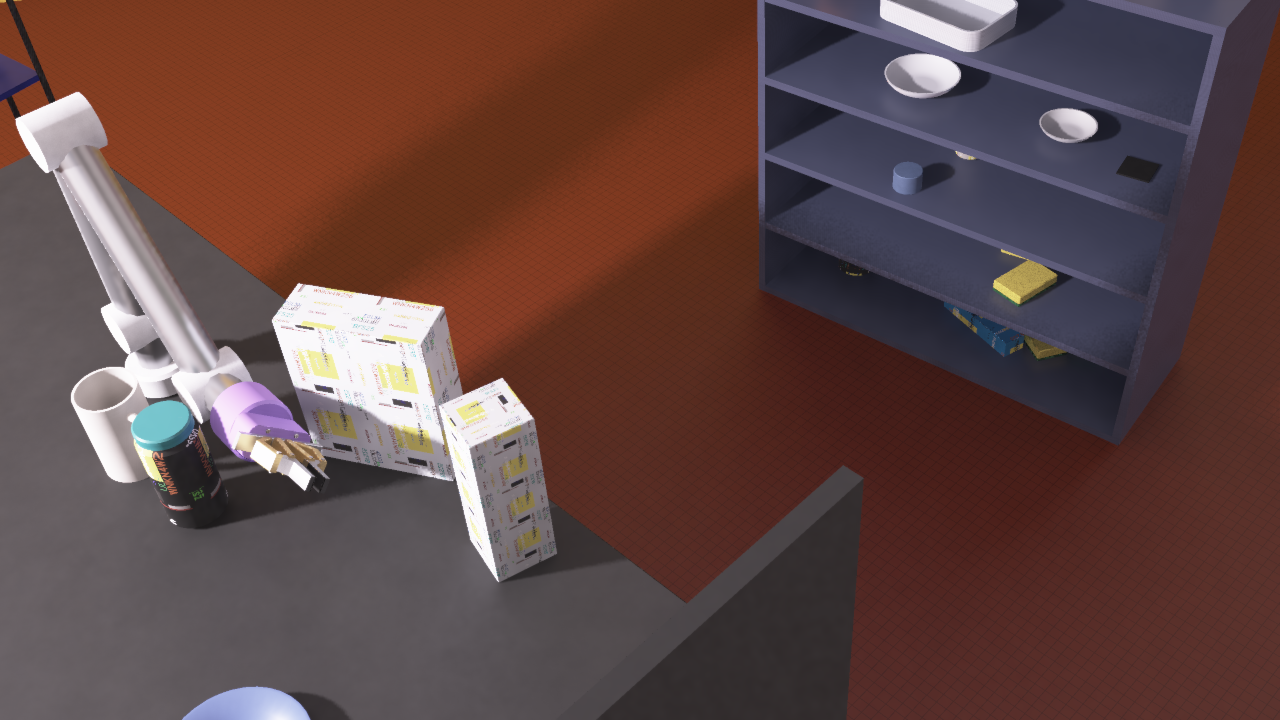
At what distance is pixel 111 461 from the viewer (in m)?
1.517

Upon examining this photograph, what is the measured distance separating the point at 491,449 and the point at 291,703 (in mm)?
307

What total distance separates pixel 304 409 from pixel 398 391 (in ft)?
0.450

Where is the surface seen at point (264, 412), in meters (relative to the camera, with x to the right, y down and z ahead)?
(-0.390, 0.055, 1.423)

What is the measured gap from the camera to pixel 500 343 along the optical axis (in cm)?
294.6

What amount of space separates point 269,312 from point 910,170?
4.454 feet

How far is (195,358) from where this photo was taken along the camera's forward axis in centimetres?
148.2

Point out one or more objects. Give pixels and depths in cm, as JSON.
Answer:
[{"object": "mug", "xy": [113, 420], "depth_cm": 147.4}]

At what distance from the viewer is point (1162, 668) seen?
2265 millimetres

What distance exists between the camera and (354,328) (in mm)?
1391

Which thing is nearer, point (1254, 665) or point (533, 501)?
point (533, 501)

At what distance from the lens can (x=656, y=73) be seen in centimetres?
368.4

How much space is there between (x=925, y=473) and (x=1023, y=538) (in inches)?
8.82

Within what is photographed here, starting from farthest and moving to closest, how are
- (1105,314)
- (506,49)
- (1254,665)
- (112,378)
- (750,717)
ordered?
1. (506,49)
2. (1105,314)
3. (1254,665)
4. (112,378)
5. (750,717)

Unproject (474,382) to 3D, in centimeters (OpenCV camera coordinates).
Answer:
(-34.6, 4.7, 286.3)

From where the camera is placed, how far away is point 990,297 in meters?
2.665

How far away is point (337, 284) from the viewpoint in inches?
123.06

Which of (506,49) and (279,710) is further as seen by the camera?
(506,49)
